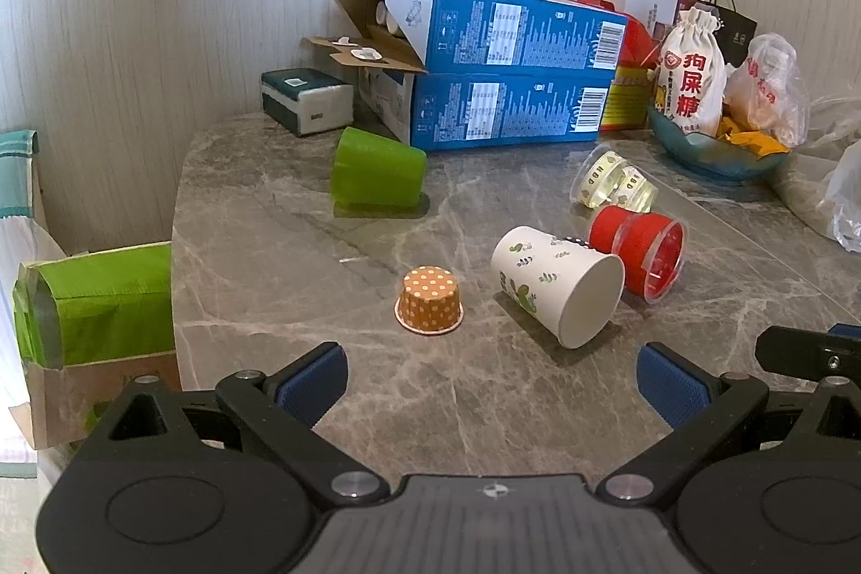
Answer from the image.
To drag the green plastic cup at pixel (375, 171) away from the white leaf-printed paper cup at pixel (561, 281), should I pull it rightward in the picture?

no

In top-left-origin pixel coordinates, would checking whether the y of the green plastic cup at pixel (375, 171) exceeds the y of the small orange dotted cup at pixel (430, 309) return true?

no

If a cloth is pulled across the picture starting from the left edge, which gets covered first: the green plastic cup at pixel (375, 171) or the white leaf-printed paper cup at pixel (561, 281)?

the green plastic cup

